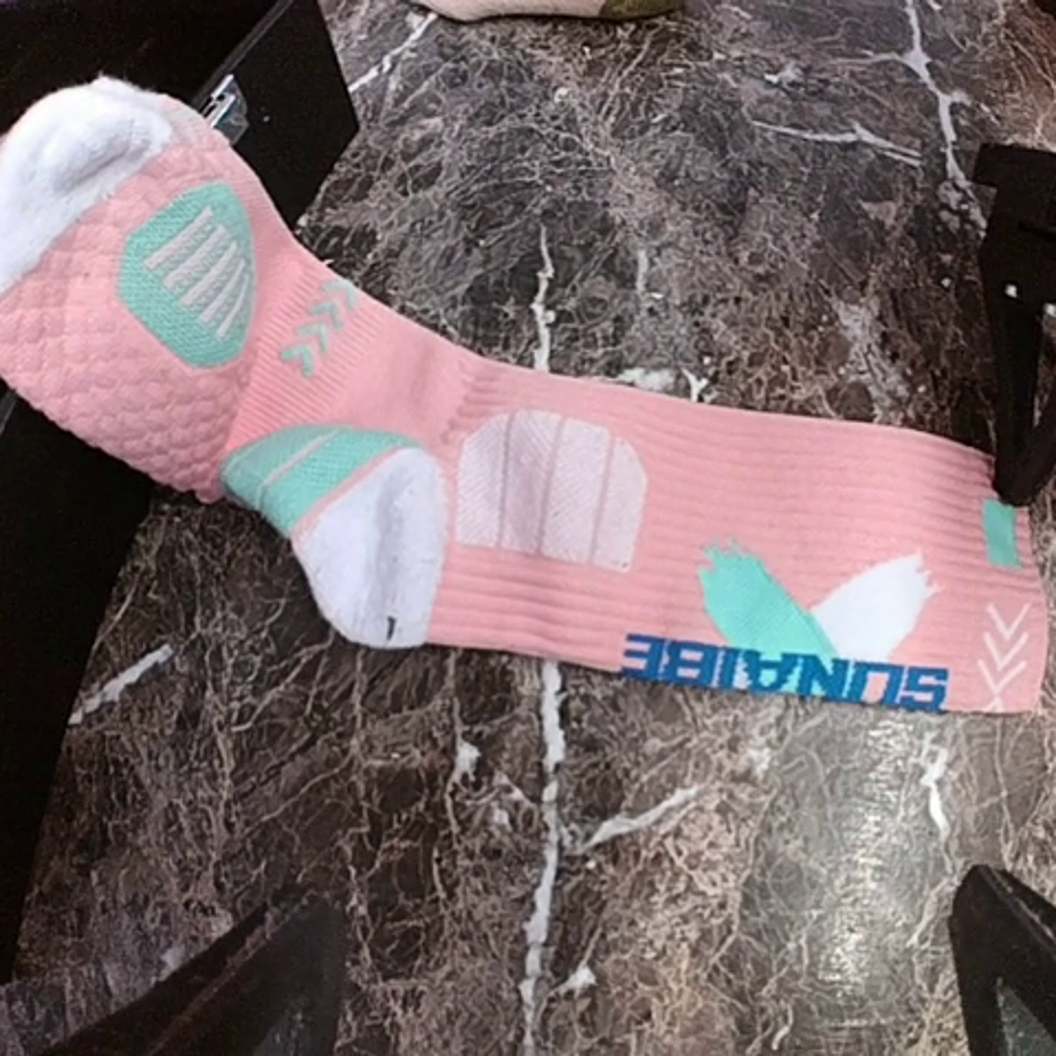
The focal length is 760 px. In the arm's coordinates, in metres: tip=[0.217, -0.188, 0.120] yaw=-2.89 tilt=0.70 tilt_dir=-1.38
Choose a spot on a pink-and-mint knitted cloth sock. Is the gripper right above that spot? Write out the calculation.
Pink-and-mint knitted cloth sock: at (463, 500)
Where the gripper would land: (626, 837)
Offset right in the picture ≈ -0.045 m
Offset up in the picture ≈ 0.092 m
Picture right, in the arm's axes = (cos(yaw), sin(yaw)) = (cos(-2.89), sin(-2.89)) = (-0.969, -0.249)
Picture up, in the arm's axes = (-sin(yaw), cos(yaw)) = (0.249, -0.969)
Move = offset right * picture right + offset up * picture up = -0.045 * (-0.969, -0.249) + 0.092 * (0.249, -0.969) = (0.067, -0.078) m
Goal = tip + move = (0.217, -0.188) + (0.067, -0.078) = (0.284, -0.266) m
Distance to move = sqrt(0.067^2 + (-0.078)^2) = 0.103 m
Lined up (within 0.02 m)? 0.103 >= 0.02, so no
